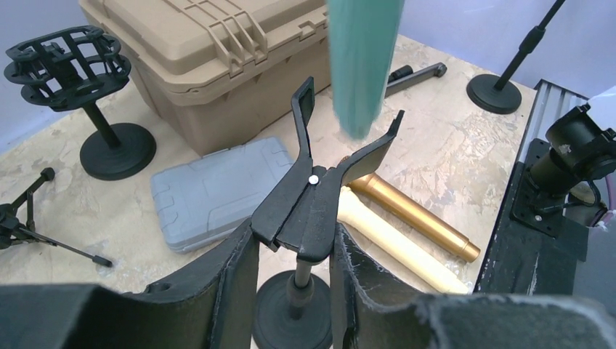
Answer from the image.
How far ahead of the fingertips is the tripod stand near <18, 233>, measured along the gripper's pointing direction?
Measured along the approach axis, the fingertips are short of the tripod stand near <18, 233> by 0.117 meters.

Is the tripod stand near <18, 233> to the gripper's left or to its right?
Relative to the gripper, the tripod stand near <18, 233> is on the left.

